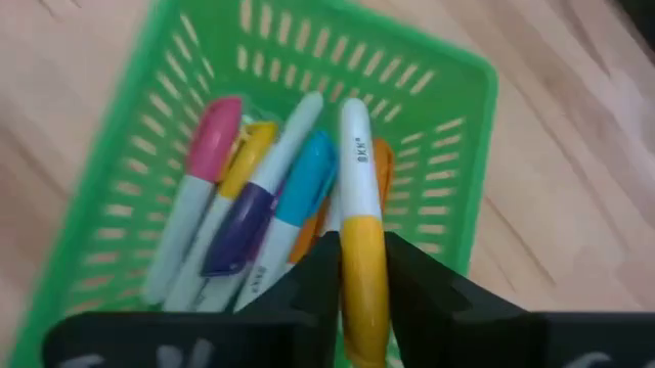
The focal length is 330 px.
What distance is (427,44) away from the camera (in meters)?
0.11

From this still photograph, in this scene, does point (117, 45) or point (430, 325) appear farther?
point (117, 45)

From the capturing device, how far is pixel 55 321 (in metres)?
0.09

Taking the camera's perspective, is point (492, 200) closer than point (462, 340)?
No

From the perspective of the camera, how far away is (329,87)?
14.5 centimetres

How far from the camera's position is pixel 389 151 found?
0.492 ft

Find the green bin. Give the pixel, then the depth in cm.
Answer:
(430, 122), 13.9 cm

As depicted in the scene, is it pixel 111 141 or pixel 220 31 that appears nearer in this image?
pixel 111 141

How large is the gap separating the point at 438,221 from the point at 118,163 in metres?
0.11

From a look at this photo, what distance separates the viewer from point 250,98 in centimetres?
14.7

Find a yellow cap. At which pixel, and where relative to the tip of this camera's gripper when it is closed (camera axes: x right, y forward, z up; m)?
[360,245], offset (-0.002, -0.019, 0.002)

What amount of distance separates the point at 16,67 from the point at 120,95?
0.283 ft

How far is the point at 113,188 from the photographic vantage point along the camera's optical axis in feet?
0.31

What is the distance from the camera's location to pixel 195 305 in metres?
0.12

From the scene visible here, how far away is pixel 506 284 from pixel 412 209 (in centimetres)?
8.4

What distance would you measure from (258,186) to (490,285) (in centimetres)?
13.3

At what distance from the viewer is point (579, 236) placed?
0.19 meters

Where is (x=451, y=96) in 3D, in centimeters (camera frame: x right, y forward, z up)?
(4.8, 12.8, 3.5)

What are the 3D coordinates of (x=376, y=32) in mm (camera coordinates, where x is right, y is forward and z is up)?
(16, 115, 54)
